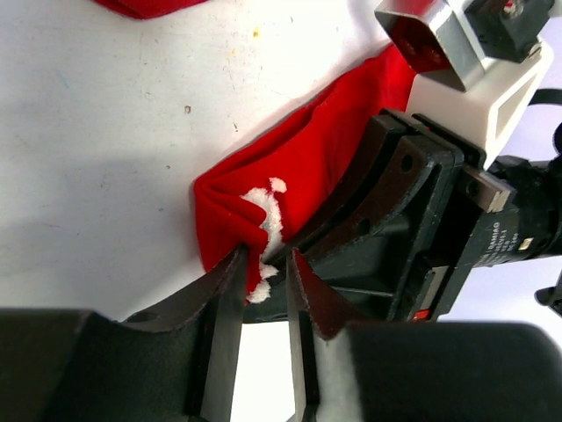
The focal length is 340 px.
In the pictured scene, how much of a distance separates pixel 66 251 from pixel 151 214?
0.103 ft

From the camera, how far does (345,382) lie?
3.9 cm

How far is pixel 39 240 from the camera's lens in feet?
0.348

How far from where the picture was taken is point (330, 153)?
190 millimetres

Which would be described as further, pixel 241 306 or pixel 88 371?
pixel 241 306

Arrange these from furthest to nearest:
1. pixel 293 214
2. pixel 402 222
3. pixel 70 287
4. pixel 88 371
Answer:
pixel 293 214
pixel 402 222
pixel 70 287
pixel 88 371

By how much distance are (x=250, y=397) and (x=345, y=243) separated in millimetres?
163

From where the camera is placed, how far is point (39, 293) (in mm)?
112

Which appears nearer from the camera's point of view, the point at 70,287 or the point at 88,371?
the point at 88,371

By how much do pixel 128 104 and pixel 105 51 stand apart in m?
0.016

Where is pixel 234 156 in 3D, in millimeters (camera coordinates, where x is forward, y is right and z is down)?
(152, -20, -25)

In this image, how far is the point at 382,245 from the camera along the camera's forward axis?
0.166 meters

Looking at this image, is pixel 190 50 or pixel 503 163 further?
pixel 503 163

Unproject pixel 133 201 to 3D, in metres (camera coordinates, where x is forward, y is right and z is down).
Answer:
(0.125, -0.053, -0.004)

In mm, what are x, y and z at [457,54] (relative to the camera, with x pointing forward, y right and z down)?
(126, 66, -59)

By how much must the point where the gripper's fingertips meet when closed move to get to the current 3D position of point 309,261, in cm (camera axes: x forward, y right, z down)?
(1.2, 2.0, 0.5)

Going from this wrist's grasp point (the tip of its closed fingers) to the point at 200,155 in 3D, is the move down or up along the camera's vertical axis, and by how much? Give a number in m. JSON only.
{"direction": "up", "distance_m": 0.041}

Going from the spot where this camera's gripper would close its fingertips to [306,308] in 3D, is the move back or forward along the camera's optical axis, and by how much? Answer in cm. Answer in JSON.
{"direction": "back", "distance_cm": 6.7}

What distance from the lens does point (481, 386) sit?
3.0cm

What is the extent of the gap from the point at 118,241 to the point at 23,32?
0.228 feet

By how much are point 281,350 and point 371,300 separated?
106 millimetres

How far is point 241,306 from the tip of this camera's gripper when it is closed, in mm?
25

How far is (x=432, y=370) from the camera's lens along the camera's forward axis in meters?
0.031

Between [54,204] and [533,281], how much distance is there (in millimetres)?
725

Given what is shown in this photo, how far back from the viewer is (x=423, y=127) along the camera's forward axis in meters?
0.150

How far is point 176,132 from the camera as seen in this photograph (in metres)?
0.128

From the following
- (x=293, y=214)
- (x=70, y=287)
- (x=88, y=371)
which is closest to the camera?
(x=88, y=371)
